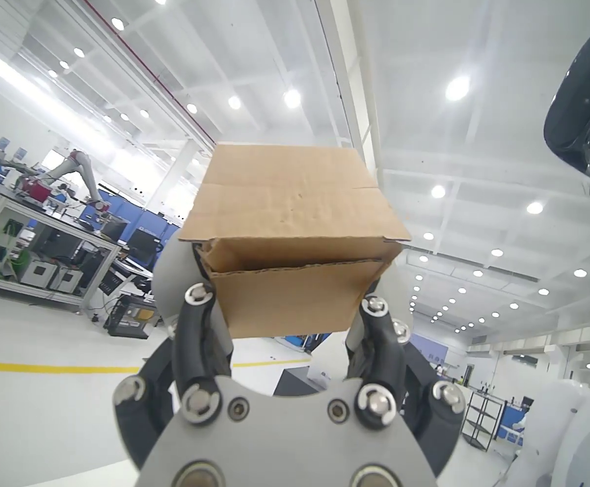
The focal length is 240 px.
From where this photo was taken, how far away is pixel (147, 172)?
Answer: Roughly 7446 millimeters
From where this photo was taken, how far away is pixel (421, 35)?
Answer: Roughly 3792 millimeters
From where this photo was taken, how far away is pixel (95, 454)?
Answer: Roughly 1116 millimeters
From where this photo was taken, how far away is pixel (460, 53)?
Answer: Roughly 3816 millimeters
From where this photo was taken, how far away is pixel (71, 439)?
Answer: Roughly 1113 millimeters
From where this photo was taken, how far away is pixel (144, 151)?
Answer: Roughly 7354 millimeters
